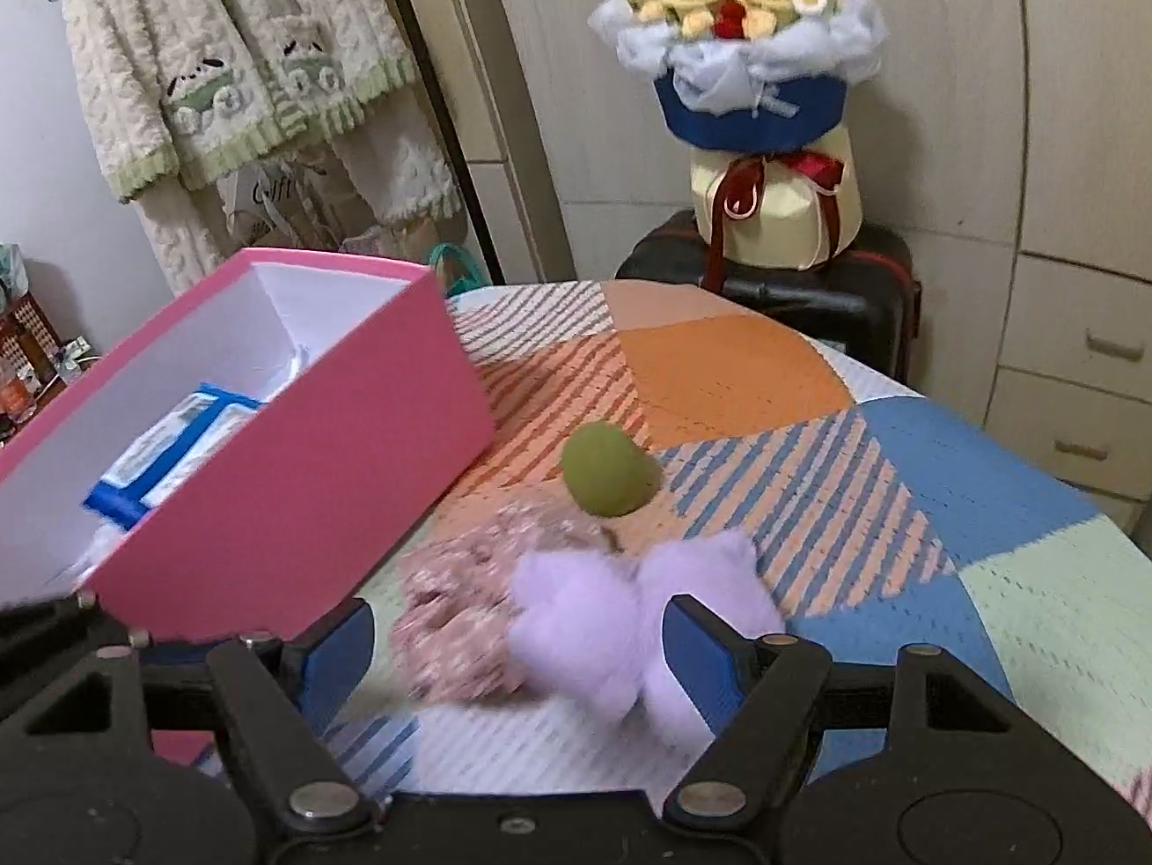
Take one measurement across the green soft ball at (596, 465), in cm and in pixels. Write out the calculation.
Physical size ≈ 4.8 cm
Edge pixels: (567, 439), (643, 505)
Size in pixels = √((643 - 567)² + (505 - 439)²) = 101 px
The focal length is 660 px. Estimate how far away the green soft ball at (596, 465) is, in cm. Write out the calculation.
Depth = focal length × physical size / size in pixels = 660 × 4.8 / 101 = 31.4 cm
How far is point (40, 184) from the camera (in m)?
1.13
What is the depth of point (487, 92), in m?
1.04
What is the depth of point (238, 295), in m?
0.42
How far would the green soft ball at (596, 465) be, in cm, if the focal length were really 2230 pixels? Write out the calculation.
Depth = focal length × physical size / size in pixels = 2230 × 4.8 / 101 = 106.0 cm
